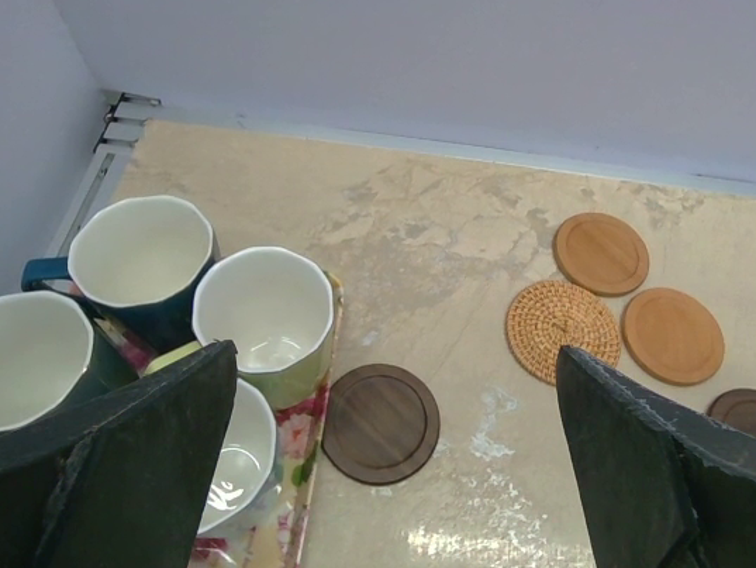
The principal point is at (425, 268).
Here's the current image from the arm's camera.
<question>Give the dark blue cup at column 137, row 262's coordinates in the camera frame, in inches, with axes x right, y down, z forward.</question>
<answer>[-7.6, -0.1, 14.3]</answer>
